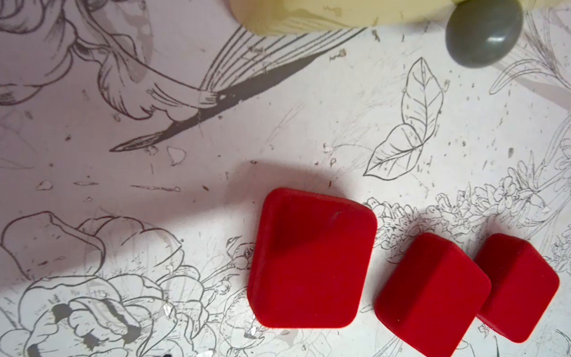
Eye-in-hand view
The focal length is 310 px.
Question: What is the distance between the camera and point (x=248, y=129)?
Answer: I'd estimate 14.1 centimetres.

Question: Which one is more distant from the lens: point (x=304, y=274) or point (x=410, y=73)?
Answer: Point (x=410, y=73) is further.

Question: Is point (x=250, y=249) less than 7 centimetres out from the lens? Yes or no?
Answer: No.

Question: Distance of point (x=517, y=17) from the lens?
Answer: Looks like 12.8 centimetres.

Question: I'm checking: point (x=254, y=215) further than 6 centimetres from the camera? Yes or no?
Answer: Yes.

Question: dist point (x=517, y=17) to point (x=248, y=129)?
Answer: ~12.1 centimetres

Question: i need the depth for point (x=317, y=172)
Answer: Looks like 15.4 centimetres.

